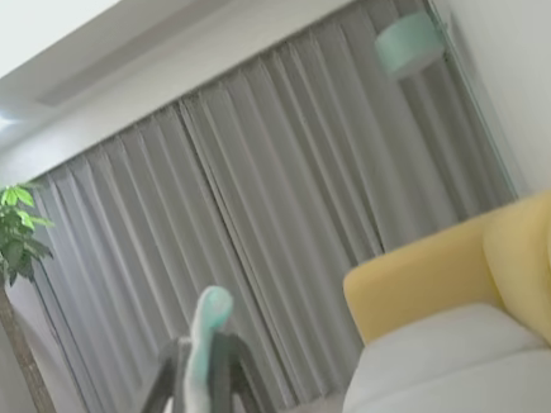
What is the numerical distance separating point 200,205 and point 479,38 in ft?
6.082

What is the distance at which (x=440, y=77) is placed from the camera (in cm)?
383.3

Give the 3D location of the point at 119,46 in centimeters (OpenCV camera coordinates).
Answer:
(-94.0, -95.3, 384.3)

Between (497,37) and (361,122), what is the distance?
4.284 ft

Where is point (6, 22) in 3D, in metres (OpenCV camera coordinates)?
(-1.449, -0.994, 3.395)

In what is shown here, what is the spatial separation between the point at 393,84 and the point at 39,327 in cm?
269.6

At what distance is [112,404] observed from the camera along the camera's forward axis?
3981mm

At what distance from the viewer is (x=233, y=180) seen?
4.011 metres

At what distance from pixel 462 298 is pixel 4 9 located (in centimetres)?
271.2

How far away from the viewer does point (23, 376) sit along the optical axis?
353.2 cm

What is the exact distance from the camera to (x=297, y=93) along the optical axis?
399.6 centimetres

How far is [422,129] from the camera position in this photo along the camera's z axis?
3.831 m

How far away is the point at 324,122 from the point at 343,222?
24.16 inches

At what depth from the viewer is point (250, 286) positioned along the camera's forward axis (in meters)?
3.907

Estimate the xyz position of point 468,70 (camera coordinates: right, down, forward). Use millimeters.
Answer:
(1006, -704, 3604)

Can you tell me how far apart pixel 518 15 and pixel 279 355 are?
2.323 metres

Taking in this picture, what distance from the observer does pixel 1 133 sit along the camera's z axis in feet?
13.452

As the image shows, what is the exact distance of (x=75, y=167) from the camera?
4.199 m
